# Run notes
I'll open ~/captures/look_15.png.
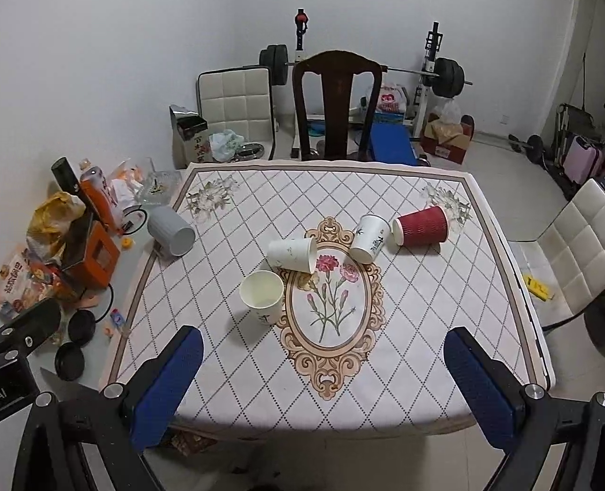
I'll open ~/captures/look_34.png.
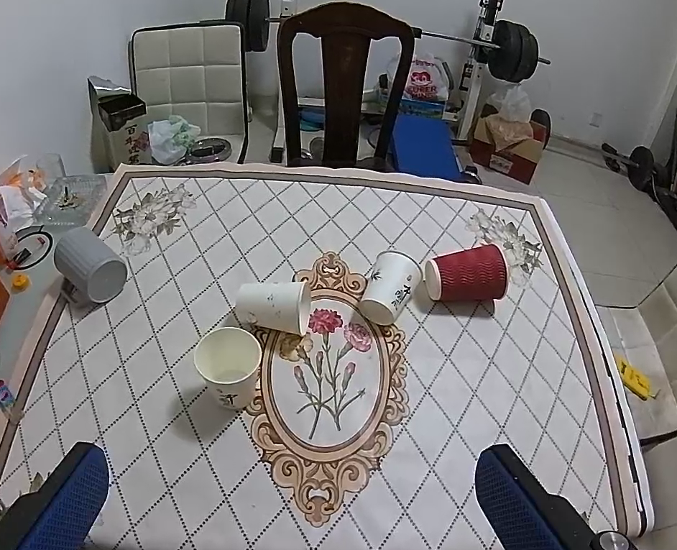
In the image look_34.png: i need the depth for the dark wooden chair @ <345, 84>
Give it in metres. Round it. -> It's roughly 1.33 m from the lens.
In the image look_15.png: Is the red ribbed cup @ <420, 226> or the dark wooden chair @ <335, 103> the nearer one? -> The red ribbed cup is closer to the camera.
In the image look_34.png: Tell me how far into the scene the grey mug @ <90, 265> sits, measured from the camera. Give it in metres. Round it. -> 0.55 m, roughly.
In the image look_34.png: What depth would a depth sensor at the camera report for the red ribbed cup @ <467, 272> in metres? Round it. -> Looks like 0.62 m.
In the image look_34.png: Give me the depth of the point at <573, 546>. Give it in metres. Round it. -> It's about 0.07 m away.
